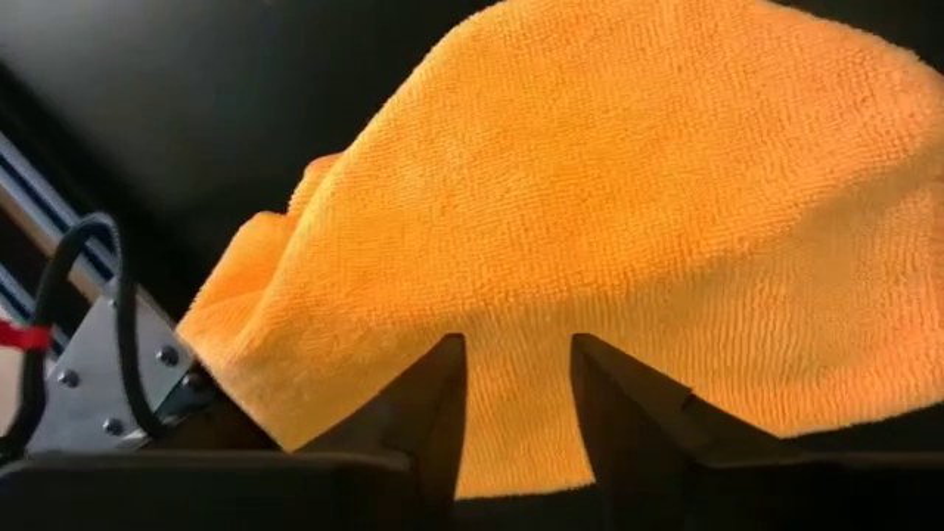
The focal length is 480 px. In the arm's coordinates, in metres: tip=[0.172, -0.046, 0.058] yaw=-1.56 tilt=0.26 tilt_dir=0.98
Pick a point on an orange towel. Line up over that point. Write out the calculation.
Orange towel: at (640, 171)
Where the gripper would land: (525, 337)
Error right in the image ≈ 0.026 m
Error up in the image ≈ 0.041 m
Image right, in the arm's axes = (cos(yaw), sin(yaw)) = (cos(-1.56), sin(-1.56)) = (0.011, -1.000)
Image up, in the arm's axes = (-sin(yaw), cos(yaw)) = (1.000, 0.011)
Move = error right × image right + error up × image up = 0.026 × (0.011, -1.000) + 0.041 × (1.000, 0.011) = (0.041, -0.026) m
New position = tip + move = (0.172, -0.046) + (0.041, -0.026) = (0.213, -0.072) m
Distance to move = √(0.041² + (-0.026)²) = 0.049 m
Lined up before moving (within 0.02 m)? 0.049 ≥ 0.02, so no
